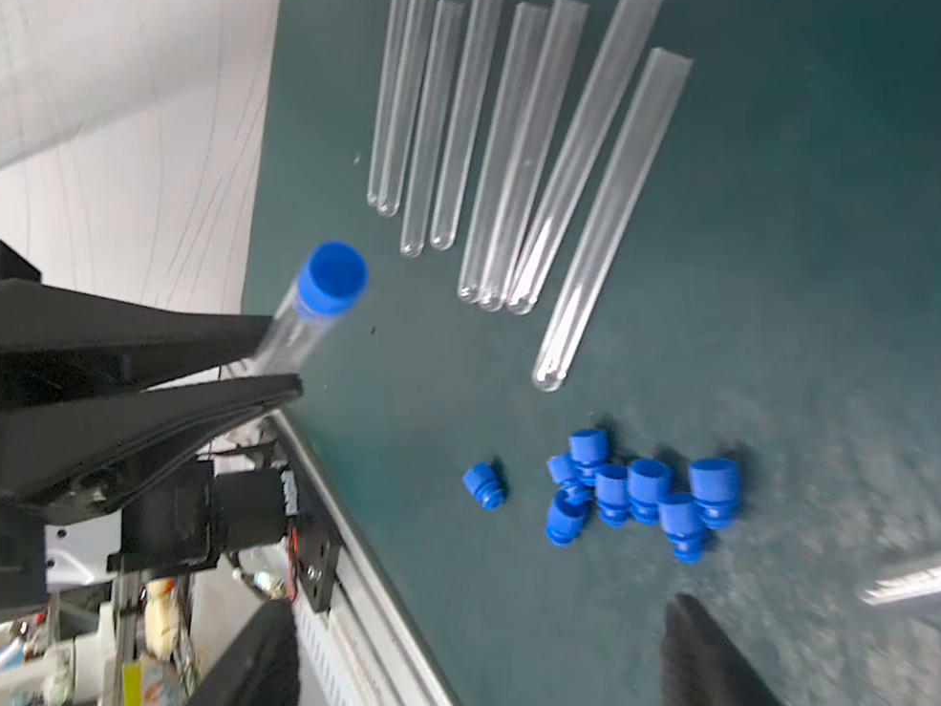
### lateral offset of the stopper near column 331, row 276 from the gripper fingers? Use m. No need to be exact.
Left by 0.03 m.

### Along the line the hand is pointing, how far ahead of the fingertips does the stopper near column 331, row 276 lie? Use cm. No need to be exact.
Approx. 7 cm.

